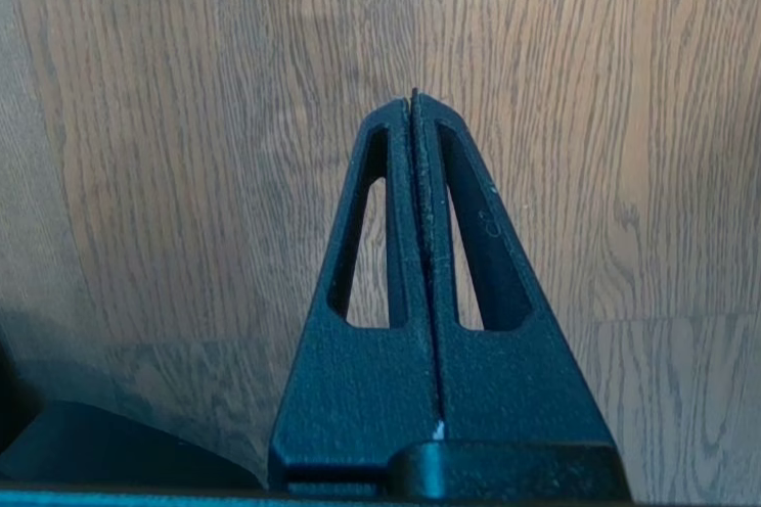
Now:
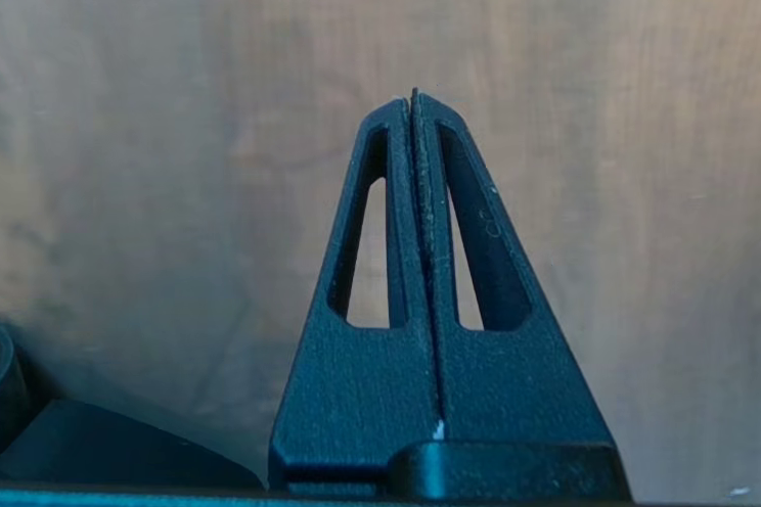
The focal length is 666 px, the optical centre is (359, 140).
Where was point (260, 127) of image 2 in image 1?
[86, 133]
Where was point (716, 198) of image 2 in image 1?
[542, 208]
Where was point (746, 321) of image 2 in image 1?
[583, 329]
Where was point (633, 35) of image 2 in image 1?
[446, 45]
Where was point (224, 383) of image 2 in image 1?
[75, 386]
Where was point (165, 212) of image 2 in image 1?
[1, 215]
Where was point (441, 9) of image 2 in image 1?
[253, 18]
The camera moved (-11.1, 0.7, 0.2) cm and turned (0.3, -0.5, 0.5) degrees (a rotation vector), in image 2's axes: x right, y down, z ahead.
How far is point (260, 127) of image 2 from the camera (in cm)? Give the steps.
In image 1: (86, 133)
Lens distortion: small
With the camera's turn undone = (86, 133) rotated by (-0.3, 0.5, -0.5) degrees = (93, 139)
Disparity in x = 93 - 260 = -167 px
Pixels from centre = 93 - 359 = -266 px
Depth = (focal length · move right - pixels from centre · move ahead) / disparity = (666 · (-11.1) - (-266) · 0.2) / (-167) = (-7392.6 - (-53.2)) / (-167) = -7339.4 / (-167) = 43.9 cm
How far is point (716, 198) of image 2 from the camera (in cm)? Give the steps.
In image 1: (542, 208)
Lens distortion: small
With the camera's turn undone = (542, 208) rotated by (-0.3, 0.5, -0.5) degrees = (549, 210)
Disparity in x = 549 - 716 = -167 px
Pixels from centre = 549 - 359 = 190 px
Depth = (focal length · move right - pixels from centre · move ahead) / disparity = (666 · (-11.1) - 190 · 0.2) / (-167) = (-7392.6 - 38) / (-167) = -7430.6 / (-167) = 44.5 cm
